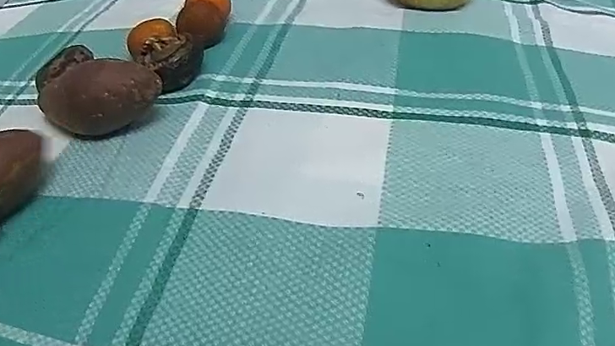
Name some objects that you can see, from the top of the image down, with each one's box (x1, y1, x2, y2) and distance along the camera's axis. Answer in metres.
- small orange fruit: [176, 0, 226, 48]; 0.294 m
- small orange fruit: [126, 18, 177, 58]; 0.287 m

